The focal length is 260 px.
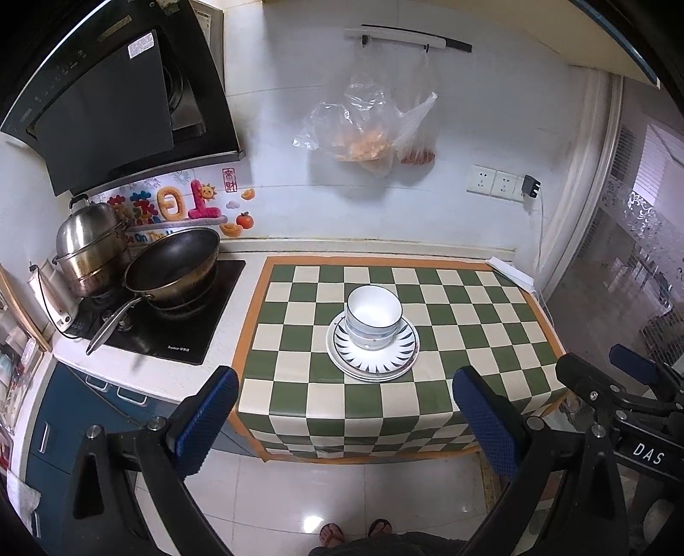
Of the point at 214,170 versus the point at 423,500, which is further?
the point at 423,500

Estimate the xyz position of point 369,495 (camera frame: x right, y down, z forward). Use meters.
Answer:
(0.104, 0.936, 0.942)

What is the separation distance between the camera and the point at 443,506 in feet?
2.875

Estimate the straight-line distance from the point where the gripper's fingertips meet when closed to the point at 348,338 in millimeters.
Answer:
470

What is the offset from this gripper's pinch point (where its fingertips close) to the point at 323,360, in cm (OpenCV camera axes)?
(-5.4, 12.2, 45.5)

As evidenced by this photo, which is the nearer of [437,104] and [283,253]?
[437,104]

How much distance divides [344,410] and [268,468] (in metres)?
0.879

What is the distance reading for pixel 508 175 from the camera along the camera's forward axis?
2.258 ft

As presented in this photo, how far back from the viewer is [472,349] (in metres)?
0.613

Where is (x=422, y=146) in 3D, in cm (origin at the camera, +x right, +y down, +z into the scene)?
(20.0, -38.5, 60.5)

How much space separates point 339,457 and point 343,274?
565 mm

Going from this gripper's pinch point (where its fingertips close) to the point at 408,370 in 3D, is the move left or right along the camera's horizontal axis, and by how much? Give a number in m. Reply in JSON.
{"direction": "right", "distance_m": 0.139}

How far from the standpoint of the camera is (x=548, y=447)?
0.054 metres

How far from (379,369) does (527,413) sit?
45.6 cm

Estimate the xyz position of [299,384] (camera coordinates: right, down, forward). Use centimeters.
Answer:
(-10.2, 19.9, 53.5)

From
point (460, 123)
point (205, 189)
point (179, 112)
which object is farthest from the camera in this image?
point (205, 189)

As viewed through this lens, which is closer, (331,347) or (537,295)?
(331,347)

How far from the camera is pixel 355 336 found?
0.538 metres

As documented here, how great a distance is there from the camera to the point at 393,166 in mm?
704

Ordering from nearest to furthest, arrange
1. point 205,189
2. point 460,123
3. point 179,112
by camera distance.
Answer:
point 179,112 < point 460,123 < point 205,189

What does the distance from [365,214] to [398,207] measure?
0.109 metres

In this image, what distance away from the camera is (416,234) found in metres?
0.871

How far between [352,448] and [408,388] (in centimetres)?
23.8

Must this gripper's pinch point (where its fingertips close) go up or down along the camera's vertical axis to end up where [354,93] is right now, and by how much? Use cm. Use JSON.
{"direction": "up", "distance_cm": 46.7}

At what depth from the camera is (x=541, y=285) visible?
2.653ft

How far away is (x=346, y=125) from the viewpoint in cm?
50.3

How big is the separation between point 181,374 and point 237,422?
18.2 centimetres
